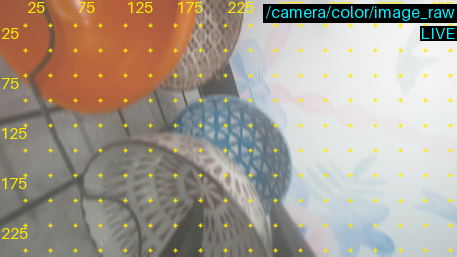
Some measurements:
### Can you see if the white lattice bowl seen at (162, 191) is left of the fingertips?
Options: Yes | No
Yes

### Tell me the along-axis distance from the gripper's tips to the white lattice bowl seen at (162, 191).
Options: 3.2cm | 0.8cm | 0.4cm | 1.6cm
3.2cm

